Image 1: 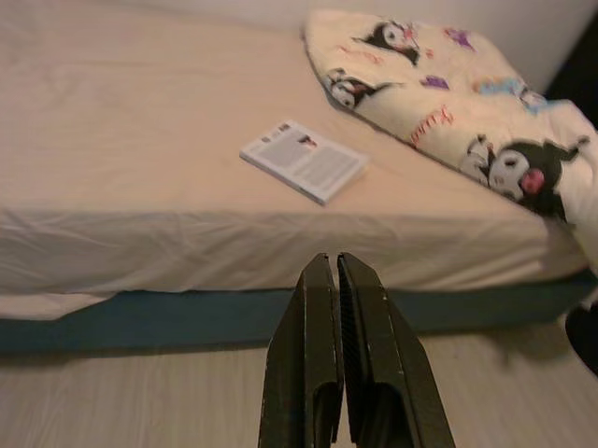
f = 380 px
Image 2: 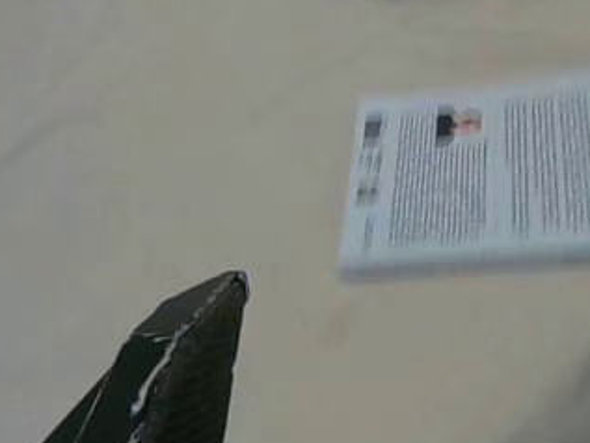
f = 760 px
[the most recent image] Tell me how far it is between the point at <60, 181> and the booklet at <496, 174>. 0.372 metres
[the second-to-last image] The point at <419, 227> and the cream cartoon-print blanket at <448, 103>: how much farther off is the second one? 0.142 metres
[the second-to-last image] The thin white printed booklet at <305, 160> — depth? 0.711 metres
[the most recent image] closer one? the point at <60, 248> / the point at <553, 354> the point at <553, 354>
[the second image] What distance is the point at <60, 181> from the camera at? 0.679 metres
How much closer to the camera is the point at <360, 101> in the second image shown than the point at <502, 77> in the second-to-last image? 0.480 metres
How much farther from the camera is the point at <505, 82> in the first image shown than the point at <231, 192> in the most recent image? 0.479 metres
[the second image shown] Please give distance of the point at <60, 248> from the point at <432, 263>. 0.299 metres
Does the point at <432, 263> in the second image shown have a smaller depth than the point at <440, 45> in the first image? yes
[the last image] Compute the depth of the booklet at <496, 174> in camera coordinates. 0.508 metres
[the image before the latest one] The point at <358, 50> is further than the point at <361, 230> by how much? 0.435 metres
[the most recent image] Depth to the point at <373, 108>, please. 0.579 metres
